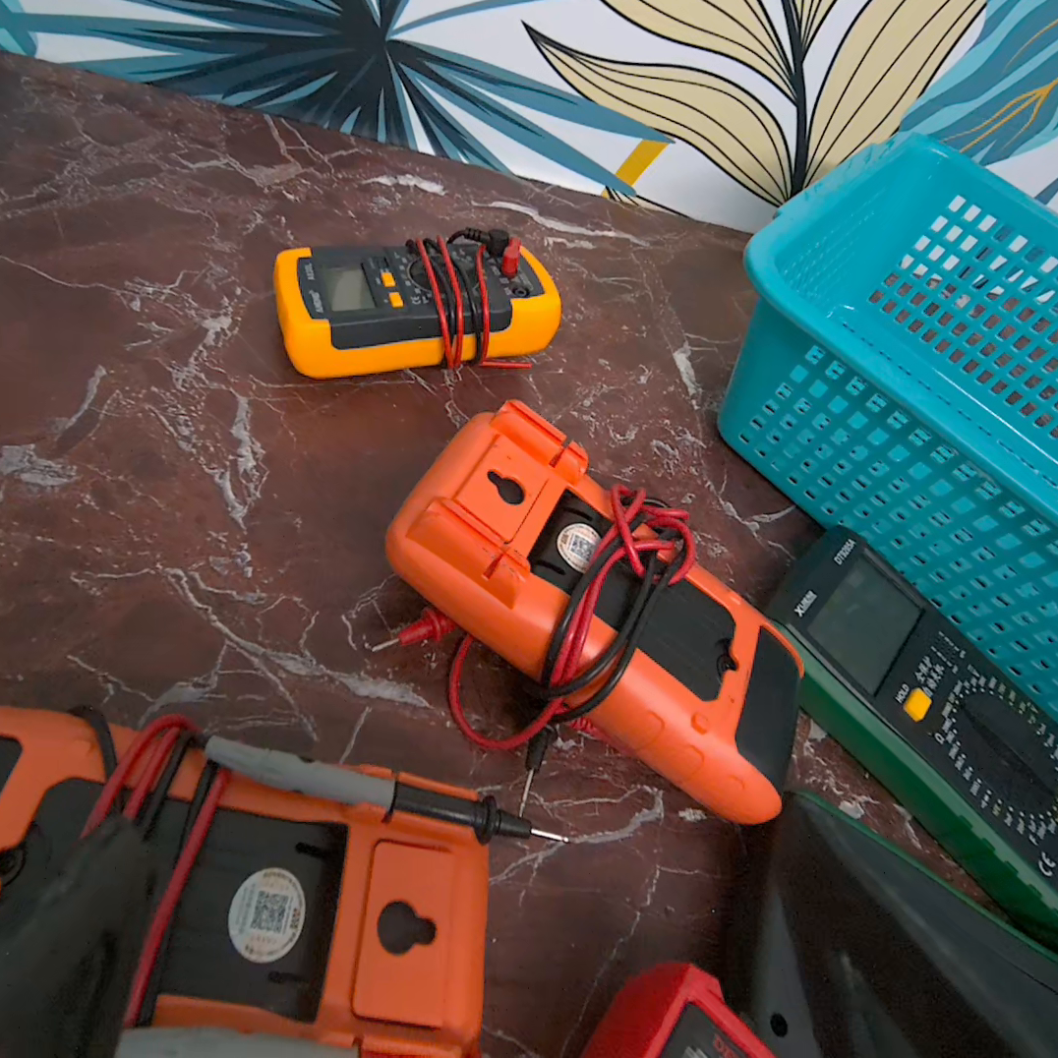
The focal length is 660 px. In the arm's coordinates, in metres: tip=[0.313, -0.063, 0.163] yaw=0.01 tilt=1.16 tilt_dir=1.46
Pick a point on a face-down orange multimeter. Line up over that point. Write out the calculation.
Face-down orange multimeter: at (414, 922)
Going straight down, the gripper lands at: (353, 928)
Offset right in the picture ≈ 0.018 m
Offset up in the picture ≈ 0.003 m
Picture right, in the arm's axes = (cos(yaw), sin(yaw)) = (cos(0.01), sin(0.01)) = (1.000, 0.010)
Picture up, in the arm's axes = (-sin(yaw), cos(yaw)) = (-0.010, 1.000)
Move = offset right × picture right + offset up × picture up = 0.018 × (1.000, 0.010) + 0.003 × (-0.010, 1.000) = (0.018, 0.003) m
New position = tip + move = (0.313, -0.063) + (0.018, 0.003) = (0.331, -0.060) m
Distance to move = √(0.018² + 0.003²) = 0.018 m
Lined up already (within 0.02 m)? 0.018 < 0.02, so yes
